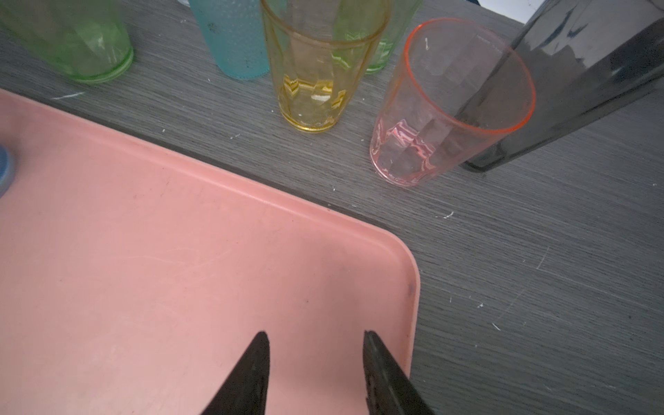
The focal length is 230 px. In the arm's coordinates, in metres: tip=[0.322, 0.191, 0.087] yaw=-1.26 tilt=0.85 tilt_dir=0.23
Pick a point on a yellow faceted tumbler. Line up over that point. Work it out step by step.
Yellow faceted tumbler: pixel (315, 79)
Spot straight below the gripper: (307, 327)
Gap right in the picture ≈ 0.000 m
Gap up in the picture ≈ 0.147 m
Picture right, in the arm's axes = (cos(yaw), sin(yaw)) = (cos(-1.26), sin(-1.26)) = (0.306, -0.952)
Picture up, in the arm's axes = (-sin(yaw), cos(yaw)) = (0.952, 0.306)
Move = gap right × picture right + gap up × picture up = 0.000 × (0.306, -0.952) + 0.147 × (0.952, 0.306) = (0.140, 0.045) m
Goal = tip + move = (0.322, 0.191) + (0.140, 0.045) = (0.462, 0.236) m
Length of the move = √(0.140² + 0.045²) = 0.147 m
Already lined up (within 0.02 m)? 0.147 ≥ 0.02, so no
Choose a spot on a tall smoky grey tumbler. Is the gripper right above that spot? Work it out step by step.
Tall smoky grey tumbler: pixel (575, 90)
Spot straight below the gripper: (307, 327)
Gap right in the picture ≈ 0.153 m
Gap up in the picture ≈ 0.124 m
Picture right, in the arm's axes = (cos(yaw), sin(yaw)) = (cos(-1.26), sin(-1.26)) = (0.306, -0.952)
Picture up, in the arm's axes = (-sin(yaw), cos(yaw)) = (0.952, 0.306)
Move = gap right × picture right + gap up × picture up = 0.153 × (0.306, -0.952) + 0.124 × (0.952, 0.306) = (0.165, -0.108) m
Goal = tip + move = (0.322, 0.191) + (0.165, -0.108) = (0.487, 0.083) m
Length of the move = √(0.165² + (-0.108)²) = 0.197 m
Lined up (within 0.02 m)? 0.197 ≥ 0.02, so no
